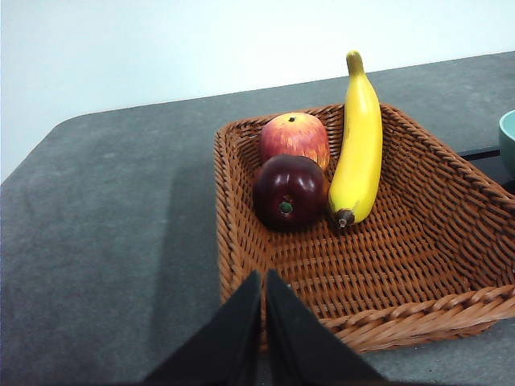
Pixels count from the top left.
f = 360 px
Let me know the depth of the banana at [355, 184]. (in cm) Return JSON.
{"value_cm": 29.9}
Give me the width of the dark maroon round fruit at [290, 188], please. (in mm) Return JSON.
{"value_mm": 62}
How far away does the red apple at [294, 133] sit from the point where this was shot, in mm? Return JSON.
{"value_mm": 338}
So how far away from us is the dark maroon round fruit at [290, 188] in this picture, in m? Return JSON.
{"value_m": 0.291}
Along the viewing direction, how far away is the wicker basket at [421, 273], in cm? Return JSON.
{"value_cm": 26.9}
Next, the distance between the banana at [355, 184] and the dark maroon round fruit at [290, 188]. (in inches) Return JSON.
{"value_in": 2.1}
